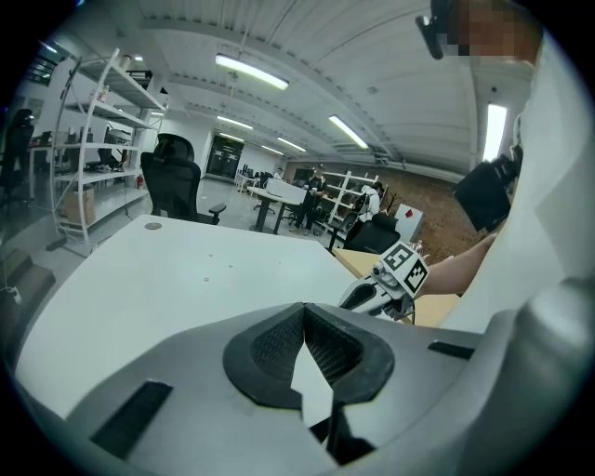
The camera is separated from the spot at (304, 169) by 15 ft.
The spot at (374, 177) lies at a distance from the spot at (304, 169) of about 7 ft.
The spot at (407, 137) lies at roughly 7 ft from the camera.
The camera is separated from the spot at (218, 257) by 1 ft.
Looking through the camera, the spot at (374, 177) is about 12 ft away.
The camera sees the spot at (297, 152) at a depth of 17 ft.
